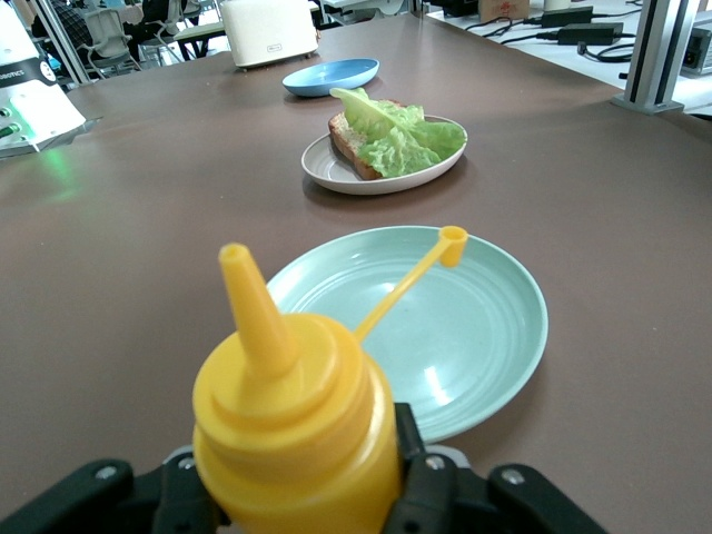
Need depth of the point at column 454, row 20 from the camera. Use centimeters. 128.9 centimeters
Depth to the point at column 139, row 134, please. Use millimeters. 840 millimeters
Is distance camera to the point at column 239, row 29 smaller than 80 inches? Yes
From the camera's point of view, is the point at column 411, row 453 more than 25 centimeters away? No
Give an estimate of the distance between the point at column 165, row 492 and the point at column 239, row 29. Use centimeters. 123.0 centimeters
